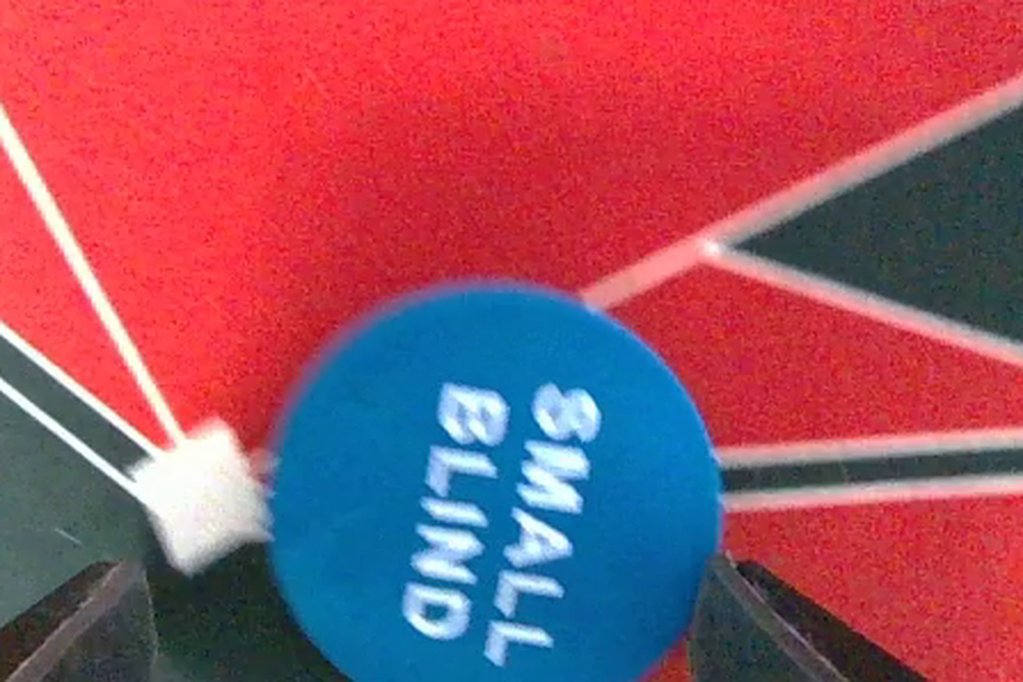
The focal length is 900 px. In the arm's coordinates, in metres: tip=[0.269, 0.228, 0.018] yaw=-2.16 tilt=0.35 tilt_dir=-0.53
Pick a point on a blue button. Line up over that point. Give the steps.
Blue button: at (495, 504)
Where the gripper would land: (422, 615)
Gap right in the picture ≈ 0.007 m
Gap up in the picture ≈ 0.015 m
Picture right, in the arm's axes = (cos(yaw), sin(yaw)) = (cos(-2.16), sin(-2.16)) = (-0.556, -0.831)
Picture up, in the arm's axes = (-sin(yaw), cos(yaw)) = (0.831, -0.556)
Move = gap right × picture right + gap up × picture up = 0.007 × (-0.556, -0.831) + 0.015 × (0.831, -0.556) = (0.009, -0.014) m
New position = tip + move = (0.269, 0.228) + (0.009, -0.014) = (0.278, 0.214) m
Distance to move = √(0.009² + (-0.014)²) = 0.017 m
Lined up before moving (within 0.02 m)? 0.017 < 0.02, so yes
